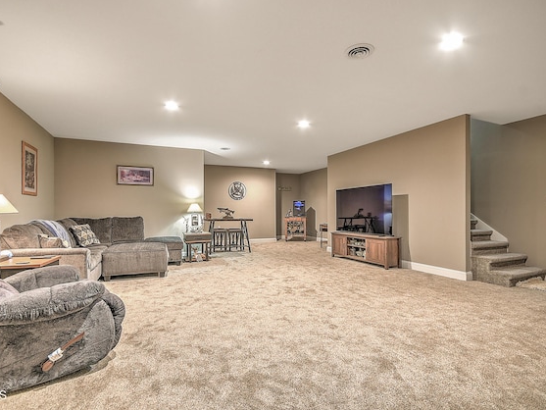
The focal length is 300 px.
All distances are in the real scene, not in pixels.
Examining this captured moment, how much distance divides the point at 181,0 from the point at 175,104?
213 cm

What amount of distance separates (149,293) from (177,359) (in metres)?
1.83

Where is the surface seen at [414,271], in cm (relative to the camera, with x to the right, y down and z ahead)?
(236, 111, 509)

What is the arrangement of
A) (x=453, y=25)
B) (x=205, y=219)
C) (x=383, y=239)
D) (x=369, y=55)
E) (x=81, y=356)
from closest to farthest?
(x=81, y=356) < (x=453, y=25) < (x=369, y=55) < (x=383, y=239) < (x=205, y=219)

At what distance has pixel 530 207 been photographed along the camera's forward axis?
464 centimetres

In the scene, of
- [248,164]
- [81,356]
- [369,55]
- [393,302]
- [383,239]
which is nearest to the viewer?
[81,356]

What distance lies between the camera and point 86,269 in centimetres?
352

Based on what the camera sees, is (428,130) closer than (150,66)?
No

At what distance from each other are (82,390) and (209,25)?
2.56 meters

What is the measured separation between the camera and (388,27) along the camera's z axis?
2335 mm

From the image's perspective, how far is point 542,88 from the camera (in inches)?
140

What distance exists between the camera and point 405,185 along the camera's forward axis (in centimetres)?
546

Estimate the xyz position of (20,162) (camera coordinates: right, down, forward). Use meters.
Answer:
(-3.52, -0.59, 4.16)

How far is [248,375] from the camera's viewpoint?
72.6 inches

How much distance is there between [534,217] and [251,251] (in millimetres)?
5438

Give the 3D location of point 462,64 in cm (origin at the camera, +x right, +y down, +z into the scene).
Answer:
(182, -135, 292)

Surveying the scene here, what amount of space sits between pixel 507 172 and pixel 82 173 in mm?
7682

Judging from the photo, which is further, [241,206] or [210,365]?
[241,206]

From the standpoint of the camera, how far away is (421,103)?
400 centimetres

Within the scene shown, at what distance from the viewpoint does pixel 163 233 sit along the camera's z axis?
6633 mm

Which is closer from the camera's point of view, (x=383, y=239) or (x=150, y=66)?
(x=150, y=66)

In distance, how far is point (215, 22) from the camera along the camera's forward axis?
7.41 ft

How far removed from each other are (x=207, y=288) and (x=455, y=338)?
2.73 meters
